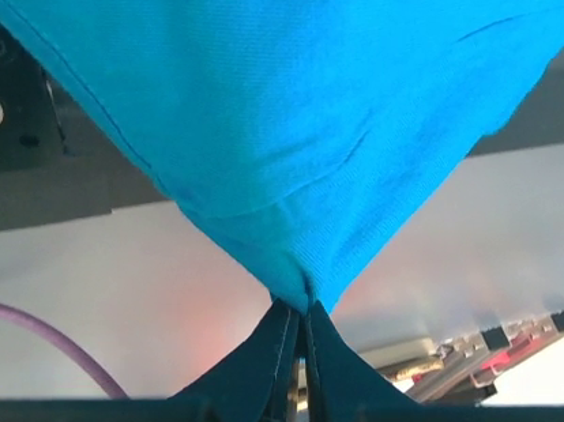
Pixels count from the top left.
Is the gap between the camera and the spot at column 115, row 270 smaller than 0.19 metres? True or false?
False.
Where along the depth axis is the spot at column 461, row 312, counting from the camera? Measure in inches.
21.7 inches.
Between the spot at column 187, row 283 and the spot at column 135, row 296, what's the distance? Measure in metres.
0.031 metres.
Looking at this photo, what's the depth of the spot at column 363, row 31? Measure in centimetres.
15.1 centimetres.
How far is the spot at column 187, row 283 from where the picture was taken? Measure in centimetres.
31.9 centimetres.
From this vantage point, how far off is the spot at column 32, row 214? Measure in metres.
0.226 metres.
